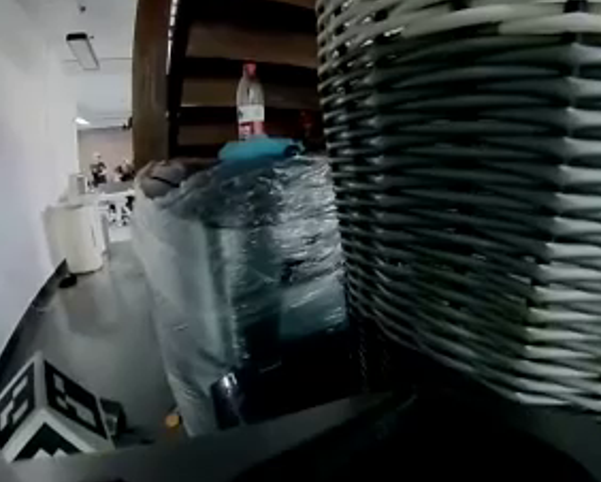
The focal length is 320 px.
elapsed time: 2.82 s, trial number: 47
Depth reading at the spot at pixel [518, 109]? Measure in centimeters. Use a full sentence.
Looking through the camera, the spot at pixel [518, 109] is about 7.7 cm away.
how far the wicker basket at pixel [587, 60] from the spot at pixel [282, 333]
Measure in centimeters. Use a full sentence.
A string stretched from the wicker basket at pixel [587, 60] to the spot at pixel [282, 333] would measure 73.3 cm.
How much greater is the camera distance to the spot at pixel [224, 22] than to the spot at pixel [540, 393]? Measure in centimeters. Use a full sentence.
How much farther the spot at pixel [224, 22] is than the spot at pixel [540, 393] from the camera: 104.2 cm.
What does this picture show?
A close view of a grey woven surface beside a plastic-wrapped bundle with a bottle on top, with a bright room in the background.
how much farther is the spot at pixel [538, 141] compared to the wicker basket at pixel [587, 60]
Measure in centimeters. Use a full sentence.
Depth-wise, the spot at pixel [538, 141] exceeds the wicker basket at pixel [587, 60] by 2.0 cm.
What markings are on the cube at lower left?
Black and white marker patterns
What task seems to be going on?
Unclear, perhaps handling a woven basket
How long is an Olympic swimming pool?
An Olympic swimming pool is 50 metres long.
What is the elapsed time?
The elapsed time is 2.82 s.
